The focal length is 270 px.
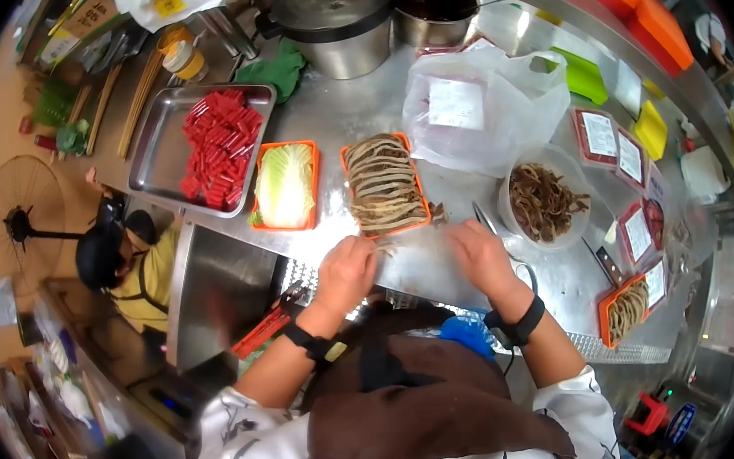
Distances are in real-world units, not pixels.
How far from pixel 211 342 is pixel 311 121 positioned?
80.5 cm

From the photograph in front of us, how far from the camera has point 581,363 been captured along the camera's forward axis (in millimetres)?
271

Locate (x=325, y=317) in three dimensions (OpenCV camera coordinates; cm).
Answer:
(-5.8, 12.2, 36.4)

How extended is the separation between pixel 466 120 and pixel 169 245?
961 millimetres

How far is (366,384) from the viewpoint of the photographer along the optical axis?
0.252 metres

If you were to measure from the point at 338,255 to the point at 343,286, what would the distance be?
46mm

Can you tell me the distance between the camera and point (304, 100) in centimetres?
51.9

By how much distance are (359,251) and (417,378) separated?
0.185m

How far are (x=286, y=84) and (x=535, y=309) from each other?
60.0 centimetres

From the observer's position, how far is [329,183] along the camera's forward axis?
498 mm

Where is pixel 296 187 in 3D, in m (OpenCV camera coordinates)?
(-0.121, -0.072, 0.454)

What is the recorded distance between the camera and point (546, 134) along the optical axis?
342 mm

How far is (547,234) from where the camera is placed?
369mm

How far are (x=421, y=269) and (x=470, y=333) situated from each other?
14.3 centimetres

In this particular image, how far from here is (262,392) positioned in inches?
11.51

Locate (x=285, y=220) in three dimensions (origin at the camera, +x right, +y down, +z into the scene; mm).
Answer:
(-142, -17, 463)

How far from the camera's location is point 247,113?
500 millimetres

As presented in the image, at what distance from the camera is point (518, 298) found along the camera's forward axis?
0.319 metres
